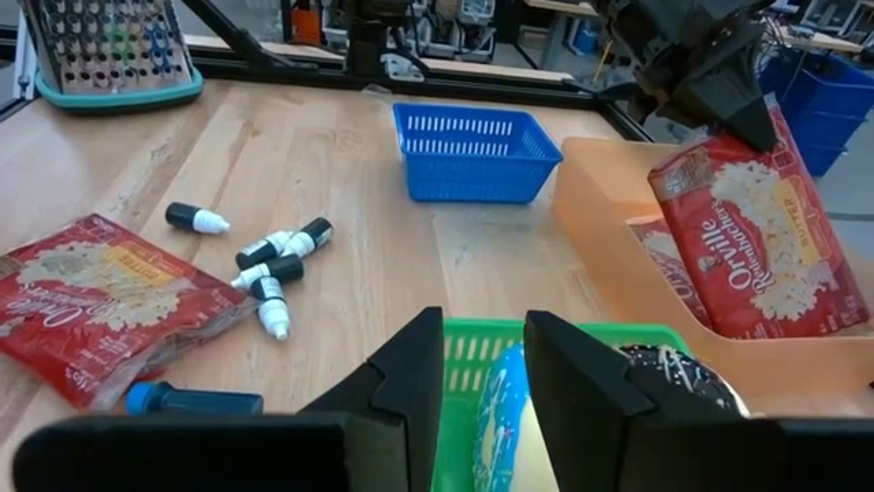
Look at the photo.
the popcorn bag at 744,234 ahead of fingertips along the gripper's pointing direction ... 187 mm
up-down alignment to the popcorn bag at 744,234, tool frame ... down: 40 mm
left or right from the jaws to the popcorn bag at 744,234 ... right
